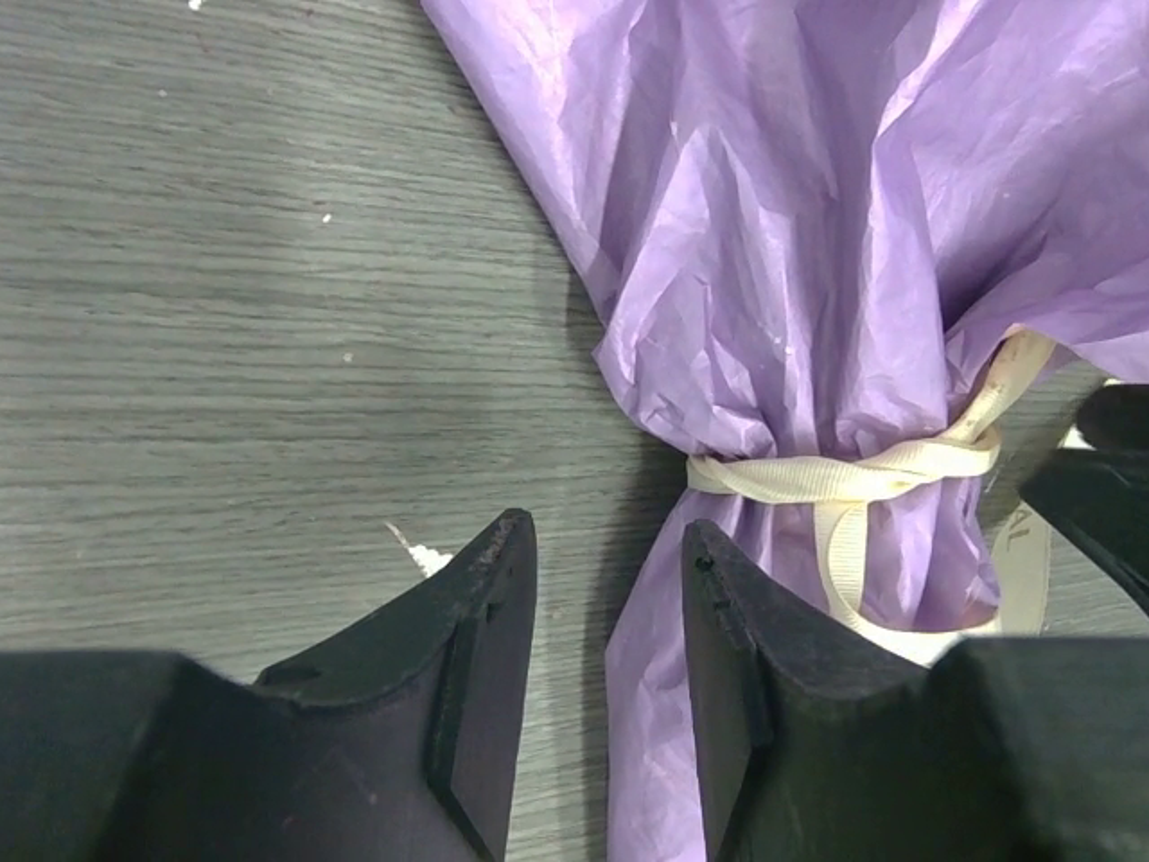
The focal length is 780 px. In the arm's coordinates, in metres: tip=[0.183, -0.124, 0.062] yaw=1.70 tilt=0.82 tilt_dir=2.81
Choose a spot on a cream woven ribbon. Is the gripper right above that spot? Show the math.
Cream woven ribbon: at (842, 485)
Spot straight below the gripper: (519, 477)
Gap right in the image ≈ 0.049 m
Gap up in the image ≈ 0.006 m
Image right, in the arm's axes = (cos(yaw), sin(yaw)) = (cos(1.70), sin(1.70)) = (-0.129, 0.992)
Image up, in the arm's axes = (-sin(yaw), cos(yaw)) = (-0.992, -0.129)
Move = gap right × image right + gap up × image up = 0.049 × (-0.129, 0.992) + 0.006 × (-0.992, -0.129) = (-0.012, 0.048) m
New position = tip + move = (0.183, -0.124) + (-0.012, 0.048) = (0.171, -0.076) m
Distance to move = √((-0.012)² + 0.048²) = 0.049 m
Lined up (within 0.02 m)? 0.049 ≥ 0.02, so no
